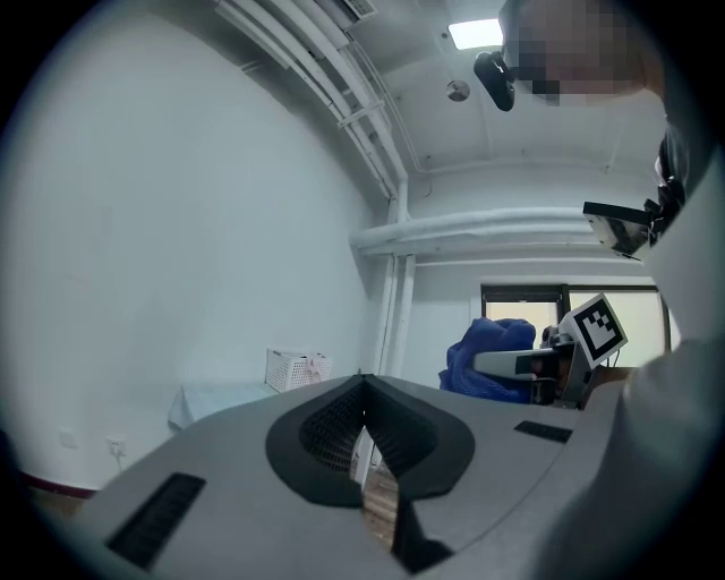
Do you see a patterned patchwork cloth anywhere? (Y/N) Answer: N
Find any cloth. Give the pixel, then the depth in centimeters. Answer: (489,338), 17 cm
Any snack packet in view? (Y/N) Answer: N
Distance of the point at (474,199) from the lens? No need to be exact. Answer: 149 cm
